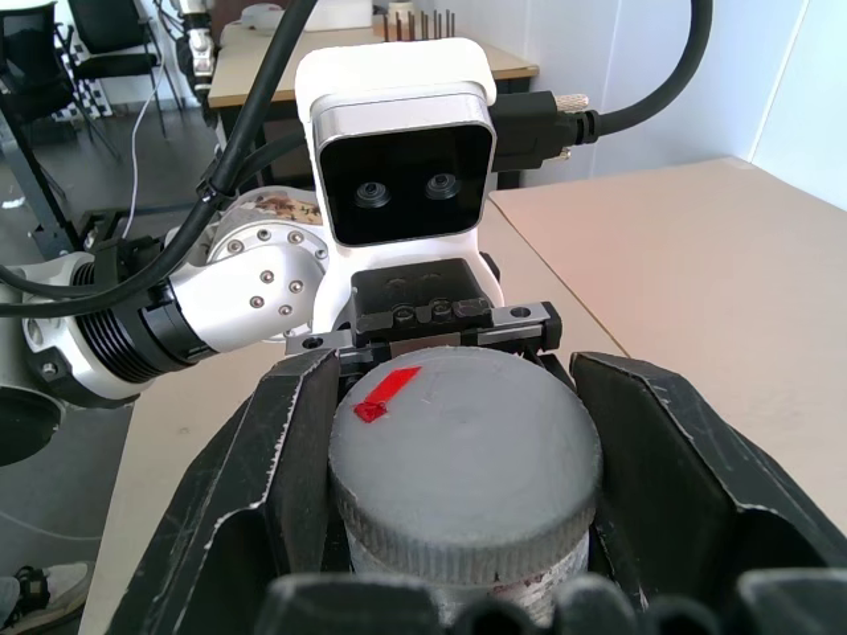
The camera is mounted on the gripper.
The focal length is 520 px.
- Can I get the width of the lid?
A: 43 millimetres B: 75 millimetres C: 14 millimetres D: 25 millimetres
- A
